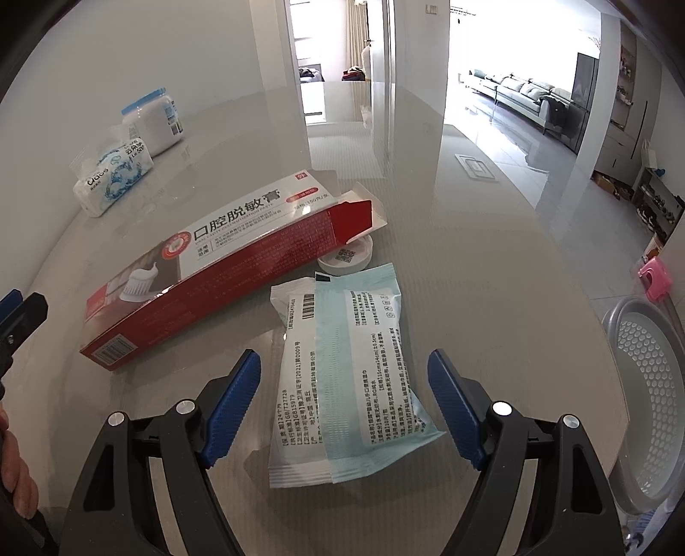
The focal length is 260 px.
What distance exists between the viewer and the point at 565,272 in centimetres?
16.8

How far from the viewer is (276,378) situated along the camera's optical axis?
137 millimetres

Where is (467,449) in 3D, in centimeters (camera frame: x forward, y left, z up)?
(6.6, -3.9, -5.0)

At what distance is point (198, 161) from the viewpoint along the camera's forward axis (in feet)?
1.14

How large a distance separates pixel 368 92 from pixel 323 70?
5142 millimetres

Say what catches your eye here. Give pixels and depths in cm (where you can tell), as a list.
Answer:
- pink stool (653, 276)
- grey perforated basket (646, 406)
- small white lid (346, 258): 17.0 cm

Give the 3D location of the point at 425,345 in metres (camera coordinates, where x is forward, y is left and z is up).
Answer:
(0.144, -0.046, -0.031)

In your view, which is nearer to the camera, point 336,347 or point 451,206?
point 336,347

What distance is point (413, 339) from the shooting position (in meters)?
0.15

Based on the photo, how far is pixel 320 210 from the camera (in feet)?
0.47

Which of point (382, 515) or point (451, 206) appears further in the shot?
point (451, 206)

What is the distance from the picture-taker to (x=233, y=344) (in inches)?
5.95

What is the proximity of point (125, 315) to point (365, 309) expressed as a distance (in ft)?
0.47

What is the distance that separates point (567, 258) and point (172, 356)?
330 mm

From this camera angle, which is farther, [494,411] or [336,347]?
[336,347]

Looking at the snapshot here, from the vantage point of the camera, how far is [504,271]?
0.565 ft

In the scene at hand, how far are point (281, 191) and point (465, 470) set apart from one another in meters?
0.20

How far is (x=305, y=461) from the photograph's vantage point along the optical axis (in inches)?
3.21
